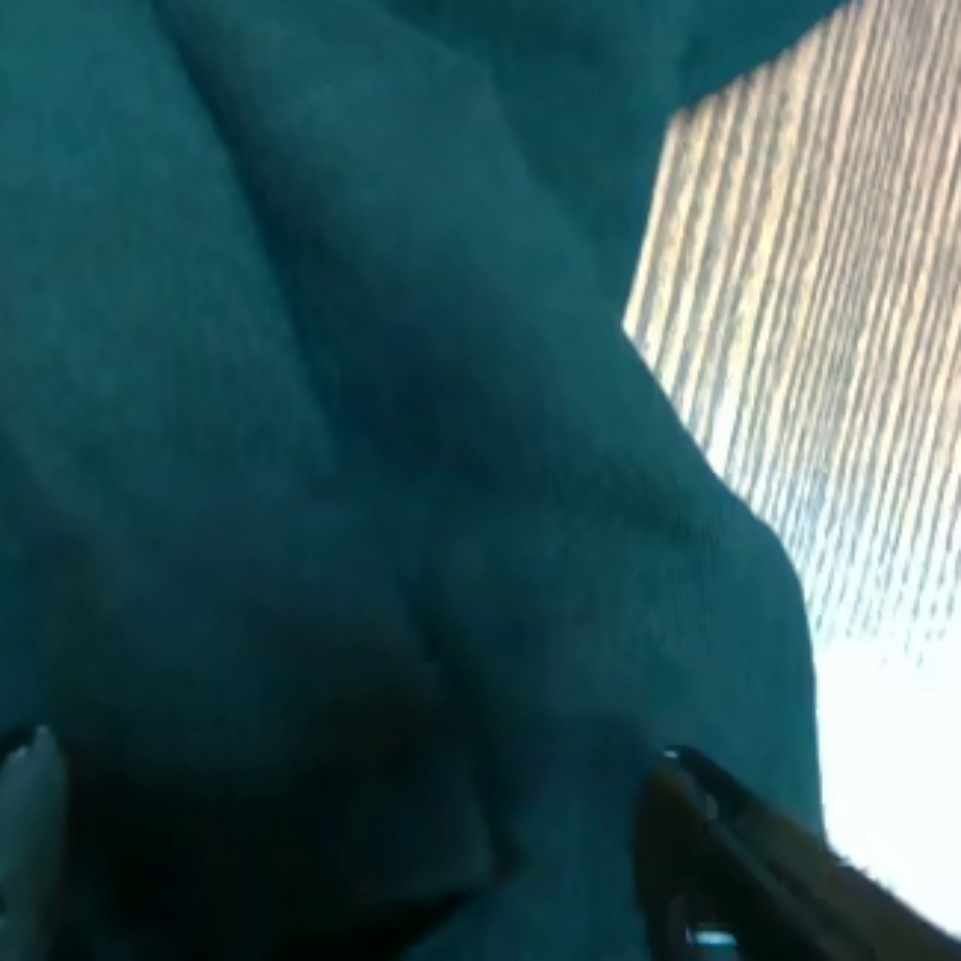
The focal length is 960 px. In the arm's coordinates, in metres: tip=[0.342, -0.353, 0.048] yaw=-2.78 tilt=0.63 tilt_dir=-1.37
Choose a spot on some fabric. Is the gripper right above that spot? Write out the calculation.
Fabric: at (279, 515)
Spot straight below the gripper: (328, 745)
Gap right in the image ≈ -0.006 m
Gap up in the image ≈ 0.028 m
Image right, in the arm's axes = (cos(yaw), sin(yaw)) = (cos(-2.78), sin(-2.78)) = (-0.935, -0.354)
Image up, in the arm's axes = (-sin(yaw), cos(yaw)) = (0.354, -0.935)
Move = gap right × image right + gap up × image up = -0.006 × (-0.935, -0.354) + 0.028 × (0.354, -0.935) = (0.016, -0.024) m
Target = tip + move = (0.342, -0.353) + (0.016, -0.024) = (0.358, -0.377) m
Distance to move = √(0.016² + (-0.024)²) = 0.029 m
Lined up (within 0.02 m)? 0.029 ≥ 0.02, so no
